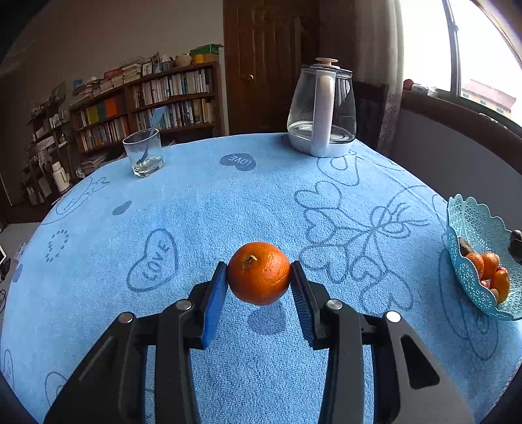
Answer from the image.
Q: To make the white handle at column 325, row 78 as far from the camera as the orange at column 258, row 271, which way would the white handle need to move, away from the camera or toward the camera?
A: Toward the camera.
Q: Leaving out the nearer of the orange at column 258, row 271 and the white handle to the camera, is the white handle the one left?
A: Yes.
Q: False or true: the kettle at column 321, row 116 is not smaller than the orange at column 258, row 271 in real life?
A: True.
